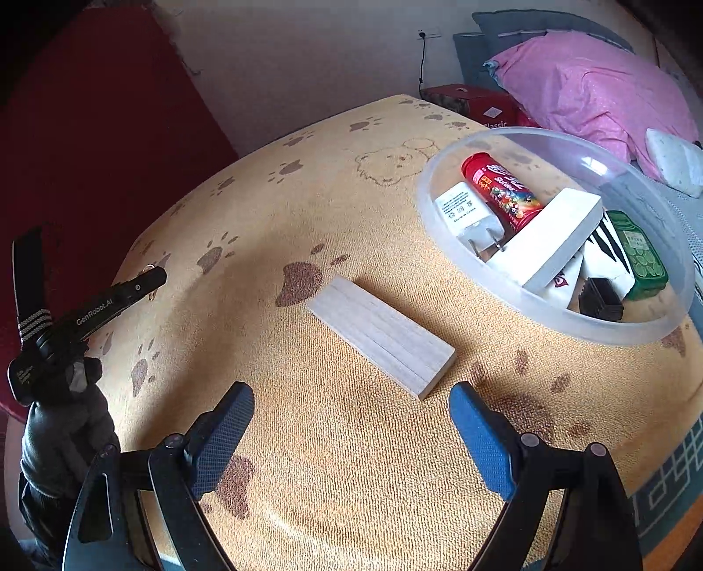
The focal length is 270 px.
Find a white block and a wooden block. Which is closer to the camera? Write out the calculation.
White block: at (555, 234), depth ≈ 10.8 cm
Wooden block: at (401, 348), depth ≈ 13.2 cm
Comparison: 10.8 < 13.2
Answer: white block
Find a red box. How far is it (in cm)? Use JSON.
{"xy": [489, 108], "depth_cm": 88.1}
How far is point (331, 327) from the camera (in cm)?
15.4
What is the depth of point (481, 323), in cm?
13.7
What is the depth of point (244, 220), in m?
0.298
